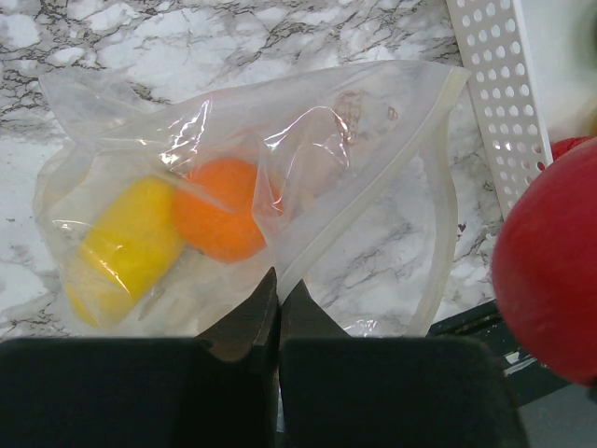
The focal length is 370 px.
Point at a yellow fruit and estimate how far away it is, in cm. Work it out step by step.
Location: (133, 243)
Opposite edges: (73, 308), (171, 202)
Size in the image = sqrt((171 - 73)**2 + (308 - 202)**2) = 144 px
Physical size ~ 10.6 cm
Distance = focal length * physical size / size in the image = 370 * 10.6 / 144 = 27.2 cm
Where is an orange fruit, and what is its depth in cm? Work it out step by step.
Location: (218, 226)
Opposite edges: (211, 162), (222, 261)
Size in the image = sqrt((222 - 211)**2 + (261 - 162)**2) = 100 px
Physical size ~ 6.9 cm
Distance = focal length * physical size / size in the image = 370 * 6.9 / 100 = 25.5 cm
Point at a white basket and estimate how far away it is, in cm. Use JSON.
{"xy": [490, 30], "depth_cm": 26.2}
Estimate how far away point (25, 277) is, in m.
0.300
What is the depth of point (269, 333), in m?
0.082
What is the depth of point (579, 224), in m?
0.089
